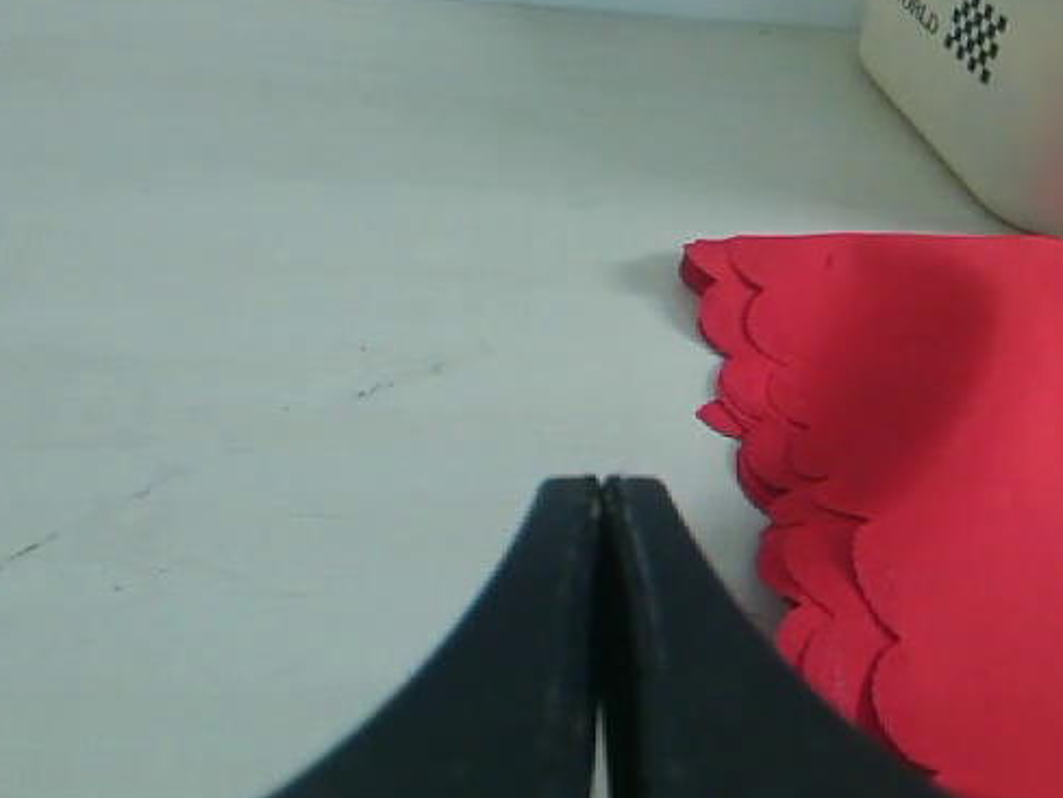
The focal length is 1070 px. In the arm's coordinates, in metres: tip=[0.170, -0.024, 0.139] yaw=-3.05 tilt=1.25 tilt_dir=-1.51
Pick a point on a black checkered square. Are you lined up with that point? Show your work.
Black checkered square: at (977, 25)
Spot straight below the gripper: below the picture
Error right in the picture ~ 0.186 m
Error up in the picture ~ 0.388 m
Picture right, in the arm's axes = (cos(yaw), sin(yaw)) = (cos(-3.05), sin(-3.05)) = (-0.996, -0.091)
Picture up, in the arm's axes = (-sin(yaw), cos(yaw)) = (0.091, -0.996)
Move = error right * picture right + error up * picture up = 0.186 * (-0.996, -0.091) + 0.388 * (0.091, -0.996) = (-0.150, -0.403) m
New position = tip + move = (0.170, -0.024) + (-0.150, -0.403) = (0.020, -0.427) m
Length of the move = sqrt((-0.150)**2 + (-0.403)**2) = 0.430 m
Lined up (within 0.02 m)? 0.430 >= 0.02, so no
